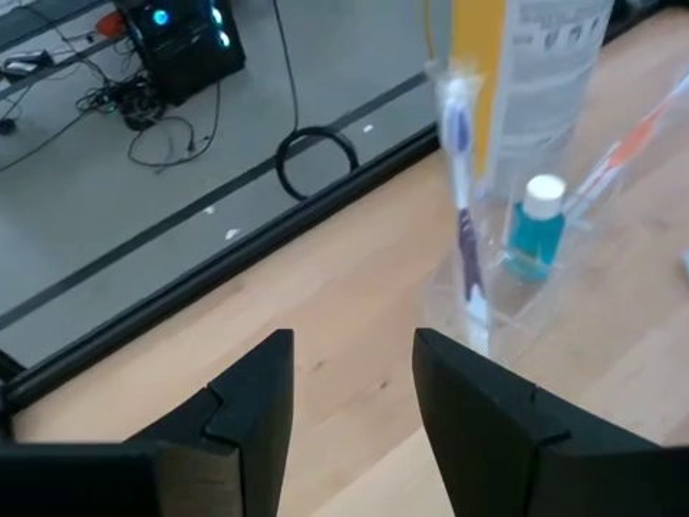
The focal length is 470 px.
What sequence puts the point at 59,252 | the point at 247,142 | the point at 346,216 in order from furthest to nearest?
the point at 247,142 > the point at 59,252 > the point at 346,216

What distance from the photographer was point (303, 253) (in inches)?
17.11

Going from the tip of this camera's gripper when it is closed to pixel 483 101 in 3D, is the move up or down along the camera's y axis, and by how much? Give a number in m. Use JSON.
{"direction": "up", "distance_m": 0.140}

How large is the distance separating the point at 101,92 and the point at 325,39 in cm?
122.5

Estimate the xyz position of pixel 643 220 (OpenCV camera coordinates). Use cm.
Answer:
(24.8, -3.2, 40.5)

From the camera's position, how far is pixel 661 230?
396 mm

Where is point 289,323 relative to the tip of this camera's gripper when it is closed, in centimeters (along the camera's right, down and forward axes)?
(-4.9, 3.5, 27.9)

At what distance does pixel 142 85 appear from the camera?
2284mm

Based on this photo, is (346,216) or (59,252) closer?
(346,216)

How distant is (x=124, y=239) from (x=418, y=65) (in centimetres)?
148.9

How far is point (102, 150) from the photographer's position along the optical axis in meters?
2.14

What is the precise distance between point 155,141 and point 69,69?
1072mm

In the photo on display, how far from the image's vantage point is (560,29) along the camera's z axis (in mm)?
310

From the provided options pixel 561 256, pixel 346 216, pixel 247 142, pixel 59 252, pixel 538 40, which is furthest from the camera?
pixel 247 142

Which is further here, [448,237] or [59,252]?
[59,252]

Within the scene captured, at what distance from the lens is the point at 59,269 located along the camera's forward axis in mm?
1691

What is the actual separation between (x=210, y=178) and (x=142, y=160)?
0.41 meters

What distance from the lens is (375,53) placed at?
2274 mm

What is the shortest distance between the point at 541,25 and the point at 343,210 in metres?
0.22

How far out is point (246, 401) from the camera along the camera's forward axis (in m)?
0.07

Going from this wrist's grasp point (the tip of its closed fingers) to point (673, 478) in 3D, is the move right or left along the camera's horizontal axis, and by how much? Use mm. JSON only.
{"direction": "right", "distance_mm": 26}

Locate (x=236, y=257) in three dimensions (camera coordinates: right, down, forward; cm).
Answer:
(-10.1, -0.1, 42.5)

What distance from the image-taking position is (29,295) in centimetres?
163.0

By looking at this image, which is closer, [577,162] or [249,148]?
[577,162]

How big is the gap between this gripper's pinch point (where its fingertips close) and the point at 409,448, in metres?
0.23

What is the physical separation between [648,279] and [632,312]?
35 mm

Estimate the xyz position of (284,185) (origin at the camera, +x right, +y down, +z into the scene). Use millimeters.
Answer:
(-212, -254, 1625)
